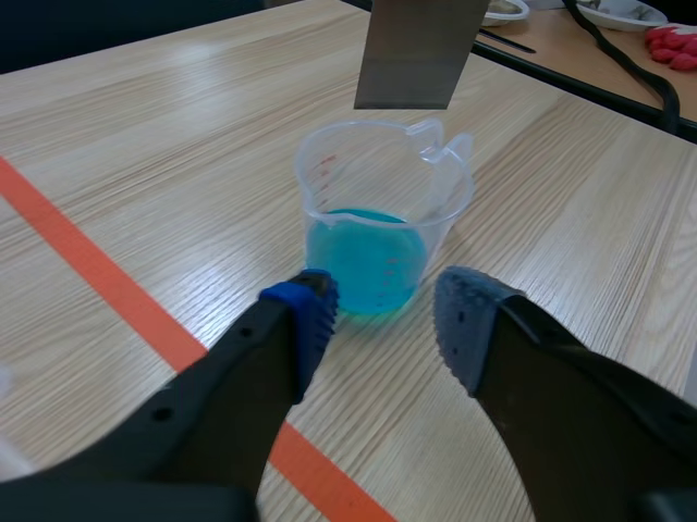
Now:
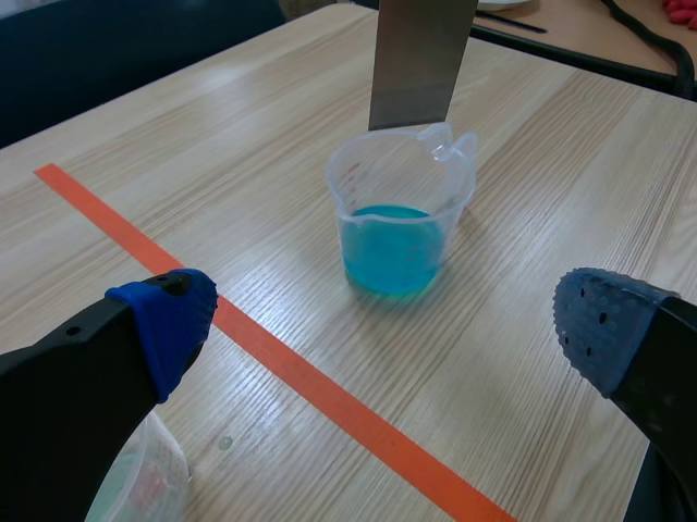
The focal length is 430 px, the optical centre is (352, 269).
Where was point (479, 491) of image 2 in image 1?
out of view
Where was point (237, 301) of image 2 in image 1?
[173, 308]
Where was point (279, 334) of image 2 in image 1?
hidden
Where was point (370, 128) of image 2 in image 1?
[356, 107]
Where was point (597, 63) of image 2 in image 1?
[585, 88]
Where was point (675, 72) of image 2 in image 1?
[661, 106]
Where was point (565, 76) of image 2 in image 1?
[554, 97]
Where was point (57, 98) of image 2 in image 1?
out of view
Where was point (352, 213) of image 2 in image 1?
[323, 212]
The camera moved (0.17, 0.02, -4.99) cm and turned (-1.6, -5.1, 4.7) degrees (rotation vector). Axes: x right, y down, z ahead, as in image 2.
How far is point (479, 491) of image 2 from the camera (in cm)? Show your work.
Match in image 1: out of view, so can't triangulate
Depth ≈ 22.9 cm
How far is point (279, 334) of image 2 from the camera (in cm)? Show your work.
Match in image 1: hidden, so can't triangulate
Depth ≈ 29.2 cm
